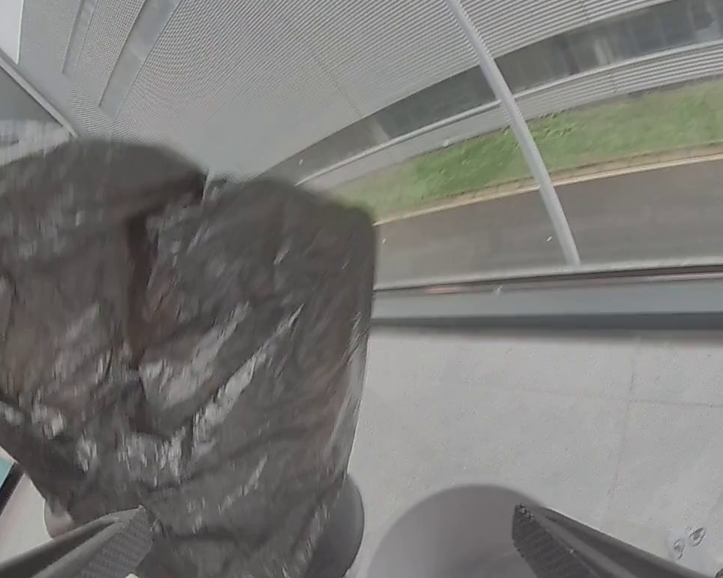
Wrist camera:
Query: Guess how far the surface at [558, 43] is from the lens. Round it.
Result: around 40 centimetres
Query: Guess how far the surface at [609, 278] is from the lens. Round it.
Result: around 62 centimetres
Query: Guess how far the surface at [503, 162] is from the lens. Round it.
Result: around 57 centimetres
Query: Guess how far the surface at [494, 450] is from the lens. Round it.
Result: around 59 centimetres
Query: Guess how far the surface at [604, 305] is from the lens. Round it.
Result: around 59 centimetres
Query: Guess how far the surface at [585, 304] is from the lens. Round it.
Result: around 62 centimetres
